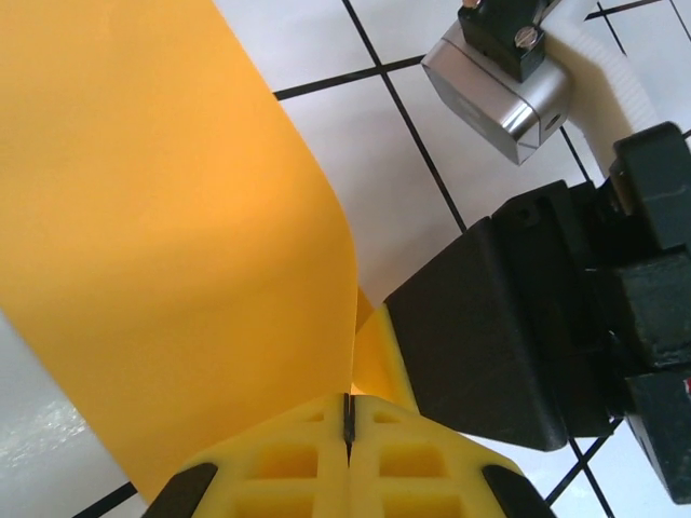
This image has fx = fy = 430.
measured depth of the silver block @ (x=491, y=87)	12.1 centimeters.
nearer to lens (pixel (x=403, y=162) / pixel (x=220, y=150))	Pixel (x=220, y=150).
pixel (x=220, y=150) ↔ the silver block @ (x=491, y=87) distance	9.3 centimeters.
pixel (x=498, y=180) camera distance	20.9 centimeters.
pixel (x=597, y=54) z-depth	10.4 centimeters.
